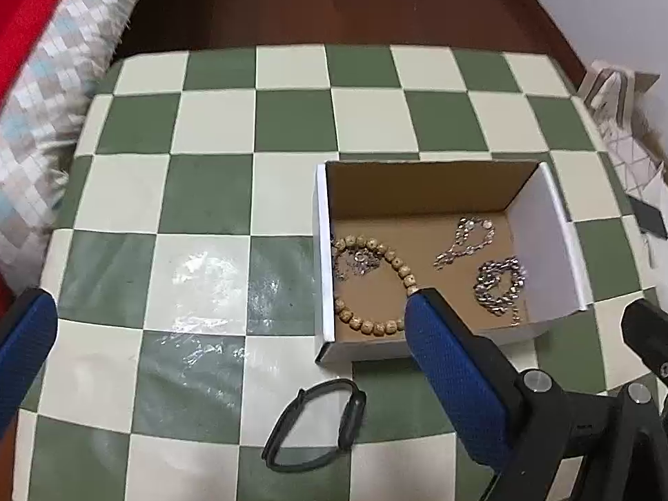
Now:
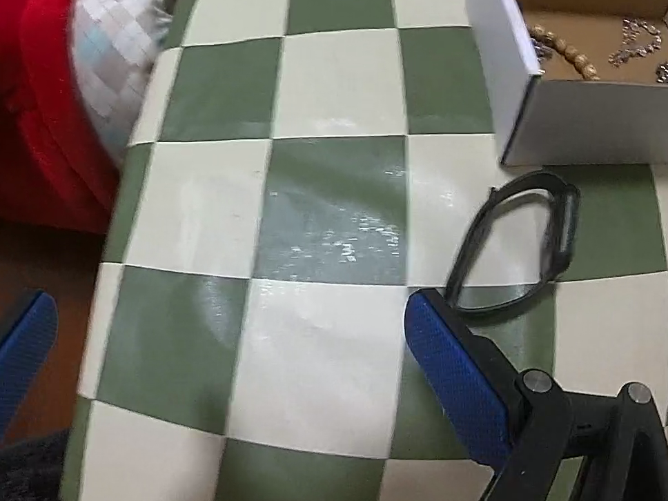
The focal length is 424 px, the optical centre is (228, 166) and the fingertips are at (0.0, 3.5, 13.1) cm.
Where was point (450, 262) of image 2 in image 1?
[268, 435]
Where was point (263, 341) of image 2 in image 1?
[142, 475]
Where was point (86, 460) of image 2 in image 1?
out of view
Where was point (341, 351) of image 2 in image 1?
[195, 484]
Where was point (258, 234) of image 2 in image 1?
[134, 403]
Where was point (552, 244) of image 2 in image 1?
[342, 430]
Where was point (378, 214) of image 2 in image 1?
[220, 396]
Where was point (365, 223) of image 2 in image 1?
[210, 401]
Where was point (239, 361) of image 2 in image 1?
[126, 487]
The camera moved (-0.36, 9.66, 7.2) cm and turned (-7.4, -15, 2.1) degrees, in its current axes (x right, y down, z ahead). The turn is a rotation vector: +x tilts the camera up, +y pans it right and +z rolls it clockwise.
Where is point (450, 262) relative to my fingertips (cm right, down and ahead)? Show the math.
In image 1: (268, 435)
Lens distortion: too large to triangulate
Depth by eye ≈ 17.2 cm
Right of the camera ≈ 10.2 cm
Down from the camera ≈ 4.4 cm
Offset = (right, down, depth) − fingertips = (10.2, 4.4, 17.2) − (0.0, 3.5, 13.1) = (10.2, 0.9, 4.1) cm
Would the fingertips close on that exact spot? no
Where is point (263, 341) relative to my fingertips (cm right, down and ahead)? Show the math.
In image 1: (142, 475)
Lens distortion: too large to triangulate
Depth by eye ≈ 18.6 cm
Right of the camera ≈ 1.7 cm
Down from the camera ≈ 8.2 cm
Offset = (right, down, depth) − fingertips = (1.7, 8.2, 18.6) − (0.0, 3.5, 13.1) = (1.7, 4.7, 5.5) cm
Would the fingertips close on that exact spot? no
